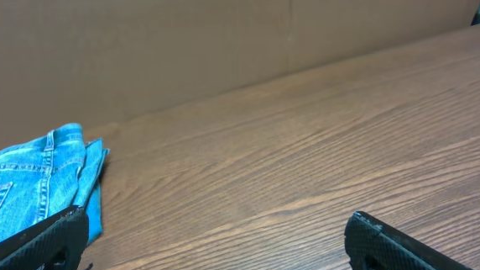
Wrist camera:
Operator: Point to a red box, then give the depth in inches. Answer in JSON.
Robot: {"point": null, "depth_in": null}
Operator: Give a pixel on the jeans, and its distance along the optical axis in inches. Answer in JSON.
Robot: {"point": [8, 187], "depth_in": 14}
